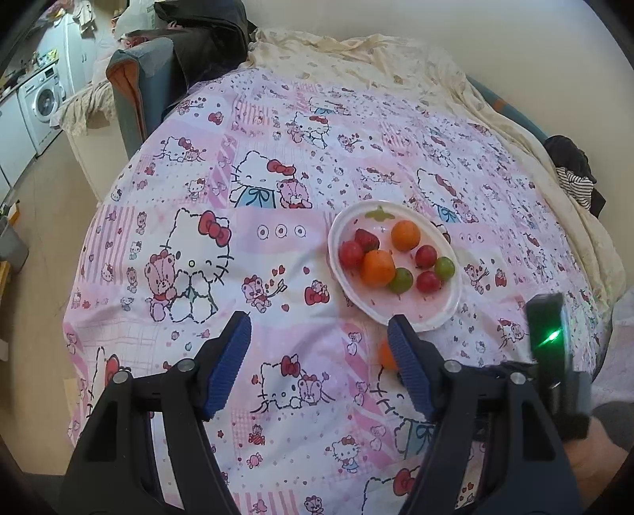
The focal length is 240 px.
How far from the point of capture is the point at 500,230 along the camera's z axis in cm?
38.7

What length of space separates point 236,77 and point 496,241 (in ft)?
2.132

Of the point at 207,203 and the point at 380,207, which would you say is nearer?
the point at 207,203

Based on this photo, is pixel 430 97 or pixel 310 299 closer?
pixel 310 299

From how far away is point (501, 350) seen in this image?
0.845 ft

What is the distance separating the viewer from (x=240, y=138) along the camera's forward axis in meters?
0.366

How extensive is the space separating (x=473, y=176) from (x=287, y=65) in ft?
2.592

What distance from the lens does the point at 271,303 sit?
9.84 inches

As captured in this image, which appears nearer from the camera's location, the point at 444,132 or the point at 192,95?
the point at 192,95

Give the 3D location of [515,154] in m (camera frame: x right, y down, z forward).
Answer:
(0.763, -0.387, 0.657)

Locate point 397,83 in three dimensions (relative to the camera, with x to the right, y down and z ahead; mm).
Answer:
(376, -815, 915)

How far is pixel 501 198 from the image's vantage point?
0.476 meters

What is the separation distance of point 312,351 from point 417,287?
0.552 ft

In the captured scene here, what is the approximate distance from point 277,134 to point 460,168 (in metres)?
0.431

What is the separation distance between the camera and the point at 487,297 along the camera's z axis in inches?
12.43

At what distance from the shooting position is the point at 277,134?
403 mm

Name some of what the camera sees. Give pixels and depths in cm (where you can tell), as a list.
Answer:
- grey chair [143, 91]: 26.4 cm
- loose orange [386, 355]
- washing machine [42, 103]
- cream blanket [357, 60]: 97.7 cm
- white plate [424, 323]: 25.9 cm
- bedspread [238, 238]: 26.5 cm

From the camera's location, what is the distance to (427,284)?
0.967ft
